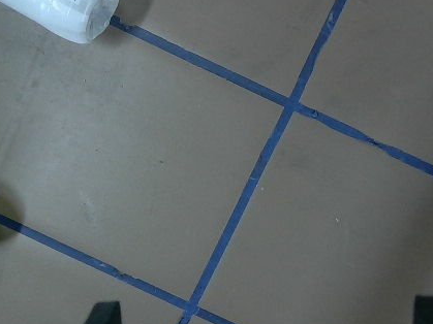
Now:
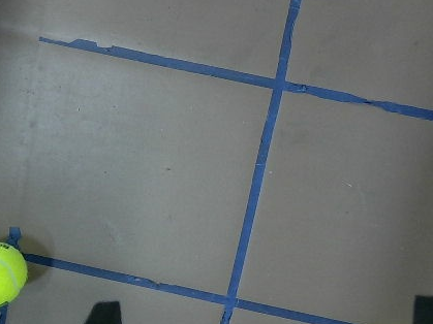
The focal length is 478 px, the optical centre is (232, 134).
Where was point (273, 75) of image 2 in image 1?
[288, 94]
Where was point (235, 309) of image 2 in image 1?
[193, 316]
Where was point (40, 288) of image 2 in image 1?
[1, 251]
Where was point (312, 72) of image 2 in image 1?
[327, 100]
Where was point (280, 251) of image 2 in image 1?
[253, 269]
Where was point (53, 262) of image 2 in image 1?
[21, 228]
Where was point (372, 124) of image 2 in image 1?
[373, 165]
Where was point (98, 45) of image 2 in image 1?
[121, 22]
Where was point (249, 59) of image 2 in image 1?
[268, 72]
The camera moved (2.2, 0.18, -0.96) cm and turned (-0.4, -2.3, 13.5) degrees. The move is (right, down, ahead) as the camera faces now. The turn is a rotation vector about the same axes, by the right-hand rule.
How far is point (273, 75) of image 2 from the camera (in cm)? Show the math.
Match in image 1: (288, 94)
Lens distortion: small
Without the rotation = (288, 94) rotated by (0.4, 2.3, -13.5) degrees = (296, 76)
Parallax in x = 296 - 273 = 23 px
Pixels from centre = 296 - 232 = 64 px
Depth = (focal length * move right - pixels from centre * move ahead) / parallax = (478 * 2.2 - 64 * (-0.96)) / 23 = (1051.6 - (-61.44)) / 23 = 1113.04 / 23 = 48.4 cm
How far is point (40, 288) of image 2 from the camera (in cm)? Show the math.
Match in image 1: (1, 251)
Lens distortion: small
Without the rotation = (1, 251) rotated by (0.4, 2.3, -13.5) degrees = (57, 293)
Parallax in x = 57 - 40 = 17 px
Pixels from centre = 57 - 232 = -175 px
Depth = (focal length * move right - pixels from centre * move ahead) / parallax = (478 * 2.2 - (-175) * (-0.96)) / 17 = (1051.6 - 168) / 17 = 883.6 / 17 = 52.0 cm
